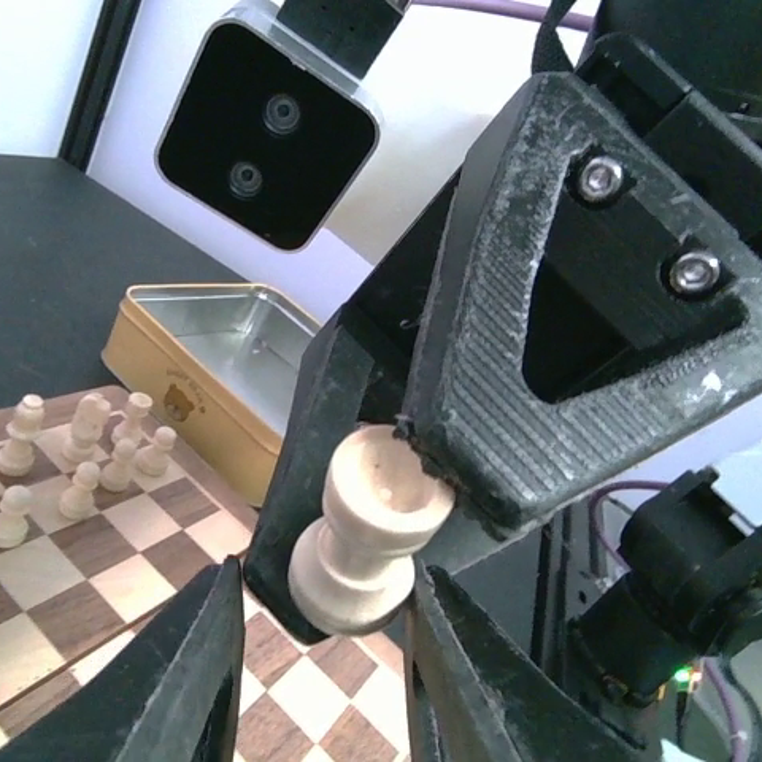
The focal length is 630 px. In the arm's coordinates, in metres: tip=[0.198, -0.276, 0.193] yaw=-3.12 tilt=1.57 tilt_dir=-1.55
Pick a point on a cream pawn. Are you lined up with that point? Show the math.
Cream pawn: pixel (367, 548)
Spot straight below the gripper: (325, 599)
Gap right in the picture ≈ -0.007 m, after correcting for the viewing angle (in raw pixels, the point is right of the landing spot)
Gap up in the picture ≈ -0.021 m, after correcting for the viewing angle (in raw pixels, the point is above the landing spot)
Picture right, in the arm's axes = (cos(yaw), sin(yaw)) = (cos(-3.12), sin(-3.12)) = (-1.000, -0.022)
Picture up, in the arm's axes = (-sin(yaw), cos(yaw)) = (0.022, -1.000)
Move = gap right × picture right + gap up × picture up = -0.007 × (-1.000, -0.022) + (-0.021) × (0.022, -1.000) = (0.007, 0.021) m
Target = tip + move = (0.198, -0.276) + (0.007, 0.021) = (0.205, -0.255) m
Length of the move = √(0.007² + 0.021²) = 0.022 m
Lined up (within 0.02 m)? 0.022 ≥ 0.02, so no
